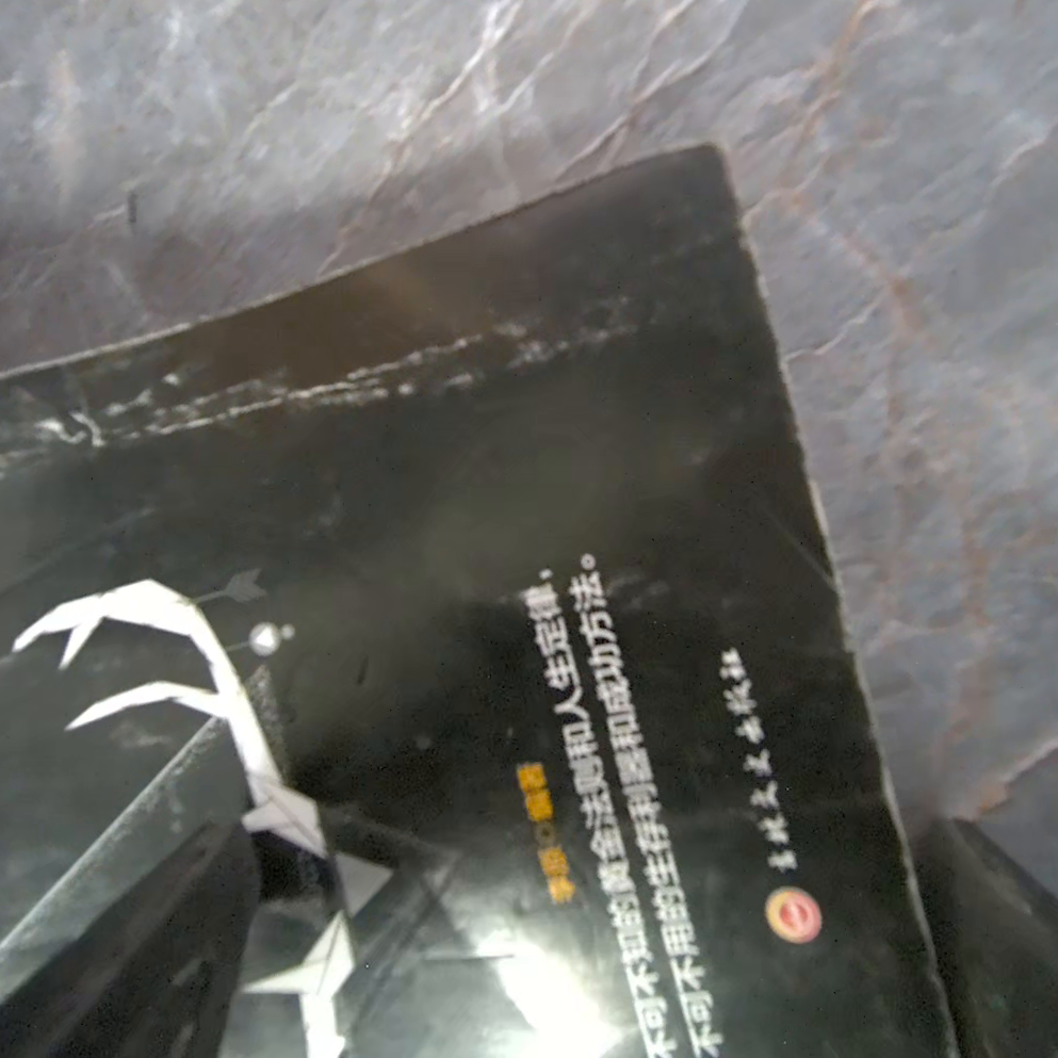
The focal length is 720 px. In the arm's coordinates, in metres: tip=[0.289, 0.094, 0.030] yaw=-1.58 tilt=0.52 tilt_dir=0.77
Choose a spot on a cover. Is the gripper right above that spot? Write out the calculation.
Cover: at (435, 555)
Spot straight below the gripper: (575, 860)
Gap right in the picture ≈ -0.014 m
Gap up in the picture ≈ 0.039 m
Picture right, in the arm's axes = (cos(yaw), sin(yaw)) = (cos(-1.58), sin(-1.58)) = (-0.009, -1.000)
Picture up, in the arm's axes = (-sin(yaw), cos(yaw)) = (1.000, -0.009)
Move = gap right × picture right + gap up × picture up = -0.014 × (-0.009, -1.000) + 0.039 × (1.000, -0.009) = (0.039, 0.014) m
Target = tip + move = (0.289, 0.094) + (0.039, 0.014) = (0.328, 0.108) m
Length of the move = √(0.039² + 0.014²) = 0.041 m
Lined up (within 0.02 m)? 0.041 ≥ 0.02, so no
